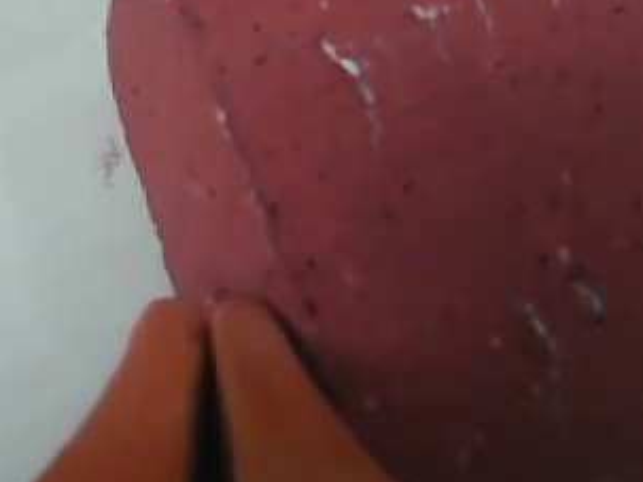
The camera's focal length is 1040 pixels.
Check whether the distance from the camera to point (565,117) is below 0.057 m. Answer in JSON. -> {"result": false}
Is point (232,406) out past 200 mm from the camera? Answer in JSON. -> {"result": false}
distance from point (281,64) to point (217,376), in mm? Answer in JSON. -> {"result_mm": 37}
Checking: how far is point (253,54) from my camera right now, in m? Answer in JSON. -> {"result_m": 0.116}
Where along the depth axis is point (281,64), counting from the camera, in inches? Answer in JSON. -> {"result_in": 4.6}
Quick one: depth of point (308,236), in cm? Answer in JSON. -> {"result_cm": 11.2}
